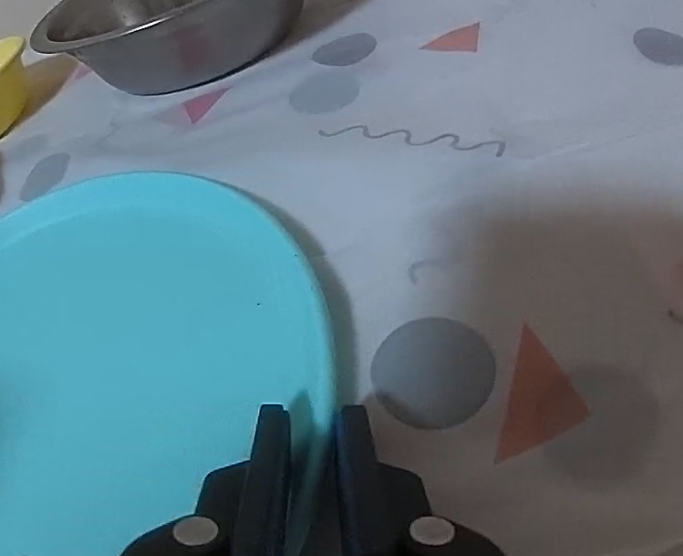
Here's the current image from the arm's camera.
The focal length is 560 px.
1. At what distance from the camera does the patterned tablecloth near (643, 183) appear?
Approximately 157 mm.
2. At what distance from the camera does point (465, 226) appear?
Approximately 162 mm.
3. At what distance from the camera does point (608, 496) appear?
Approximately 105 mm.
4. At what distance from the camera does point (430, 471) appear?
Approximately 118 mm.
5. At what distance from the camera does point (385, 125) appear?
Approximately 202 mm.
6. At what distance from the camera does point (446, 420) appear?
Approximately 126 mm.
